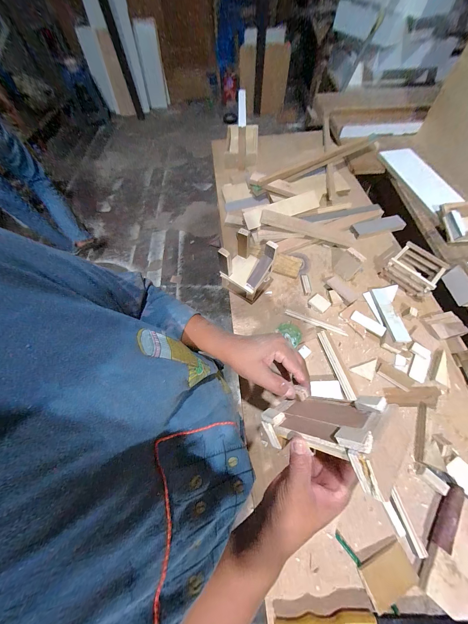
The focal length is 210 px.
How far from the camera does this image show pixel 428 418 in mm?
407

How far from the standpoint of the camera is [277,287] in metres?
0.585

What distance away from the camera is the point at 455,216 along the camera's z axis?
1.886 feet

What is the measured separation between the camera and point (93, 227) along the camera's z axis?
5.682 feet

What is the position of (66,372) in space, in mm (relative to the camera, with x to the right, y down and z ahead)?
(-135, 49, 169)

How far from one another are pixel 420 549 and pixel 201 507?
390 millimetres

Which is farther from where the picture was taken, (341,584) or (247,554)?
(341,584)

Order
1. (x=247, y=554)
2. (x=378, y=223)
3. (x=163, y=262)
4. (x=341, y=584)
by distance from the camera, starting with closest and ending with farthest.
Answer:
(x=247, y=554) → (x=341, y=584) → (x=378, y=223) → (x=163, y=262)

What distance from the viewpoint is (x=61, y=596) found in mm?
120

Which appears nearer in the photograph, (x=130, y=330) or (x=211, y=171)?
(x=130, y=330)

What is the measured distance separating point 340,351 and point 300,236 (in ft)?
1.156

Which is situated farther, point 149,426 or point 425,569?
point 425,569

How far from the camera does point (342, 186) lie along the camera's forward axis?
708mm

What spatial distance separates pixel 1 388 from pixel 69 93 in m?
2.734

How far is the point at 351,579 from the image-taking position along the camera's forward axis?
326 millimetres

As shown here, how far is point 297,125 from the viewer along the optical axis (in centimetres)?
195.4

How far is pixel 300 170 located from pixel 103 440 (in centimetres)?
84.9

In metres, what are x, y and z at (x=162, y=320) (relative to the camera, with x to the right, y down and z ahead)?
(-0.113, 0.014, 0.332)

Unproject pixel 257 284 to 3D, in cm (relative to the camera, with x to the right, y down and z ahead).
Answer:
(5.6, -6.6, 50.5)

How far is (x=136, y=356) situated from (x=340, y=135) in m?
1.112

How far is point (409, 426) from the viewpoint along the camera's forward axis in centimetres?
41.7

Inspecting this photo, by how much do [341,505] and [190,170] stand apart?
2258 millimetres

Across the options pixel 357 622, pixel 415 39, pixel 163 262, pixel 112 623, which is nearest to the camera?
pixel 112 623
